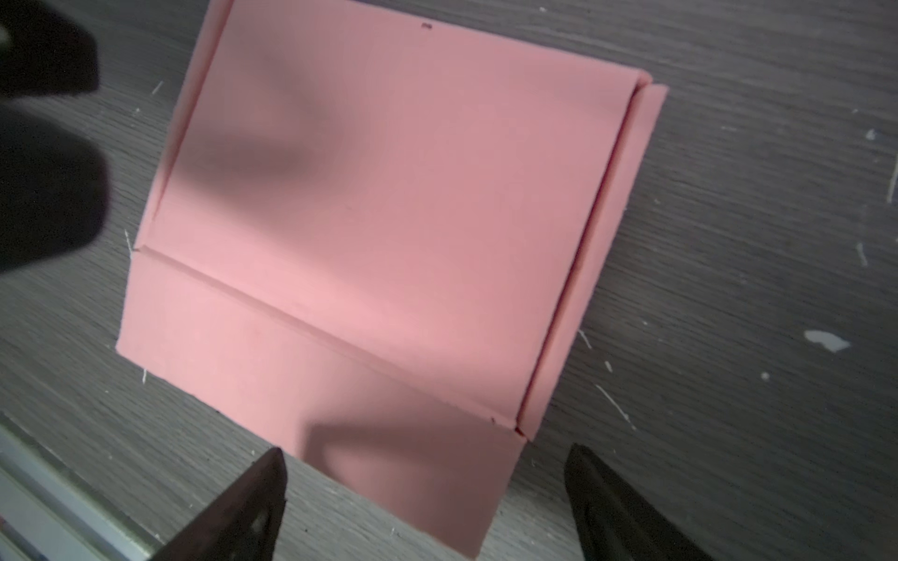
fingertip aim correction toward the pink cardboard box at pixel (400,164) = Left by 1.1 cm, up by 7.5 cm
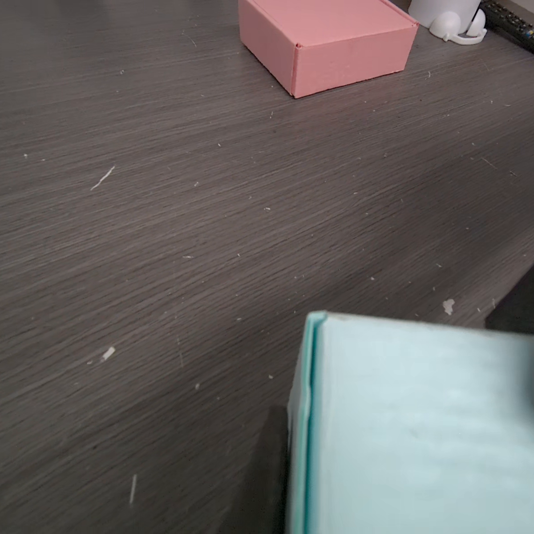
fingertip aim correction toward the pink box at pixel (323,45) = Right by 2.5 cm, up by 12.4 cm
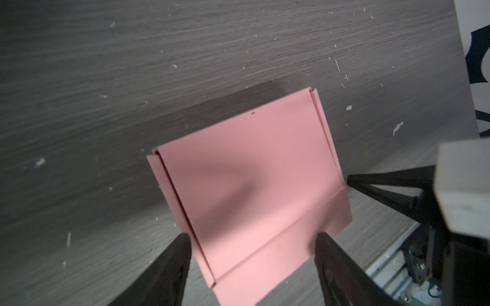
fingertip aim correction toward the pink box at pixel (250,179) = Right by 0.1 cm, up by 0.9 cm
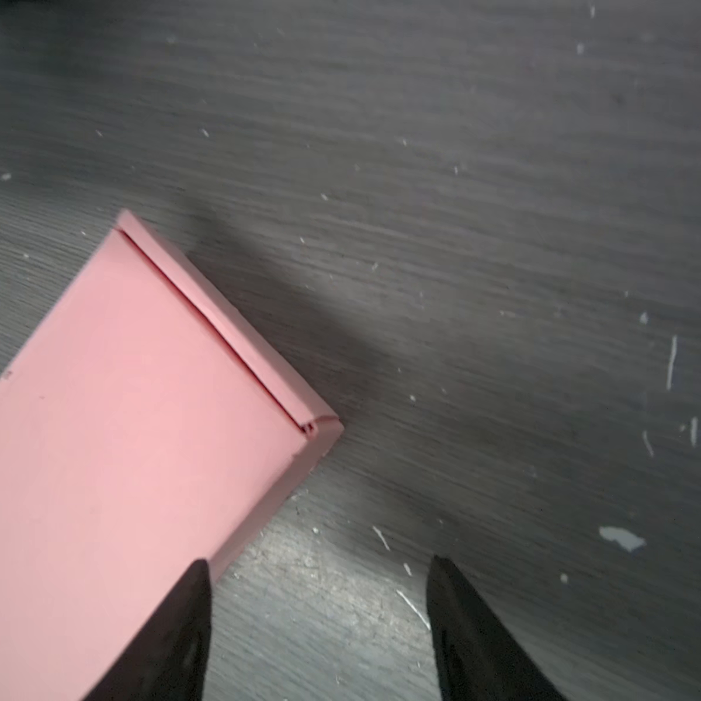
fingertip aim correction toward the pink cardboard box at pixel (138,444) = Left by 6.2 cm, up by 0.6 cm
